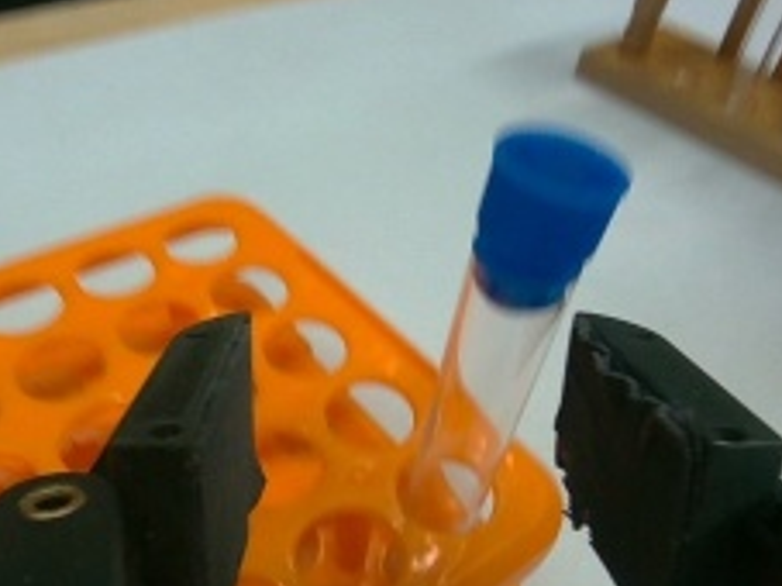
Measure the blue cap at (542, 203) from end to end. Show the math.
Actual size ~ 2.2 cm
Endpoints: (496, 297), (576, 136)
Size in pixels = sqrt((576 - 496)**2 + (297 - 136)**2) = 180 px
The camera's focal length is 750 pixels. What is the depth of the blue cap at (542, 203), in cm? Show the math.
Depth = focal length * actual size / size in pixels = 750 * 2.2 / 180 = 9.2 cm
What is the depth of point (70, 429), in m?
0.143
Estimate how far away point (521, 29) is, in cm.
41.1
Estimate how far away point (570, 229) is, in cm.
8.7
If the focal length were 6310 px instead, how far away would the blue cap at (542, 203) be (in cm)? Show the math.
Depth = focal length * actual size / size in pixels = 6310 * 2.2 / 180 = 77.1 cm
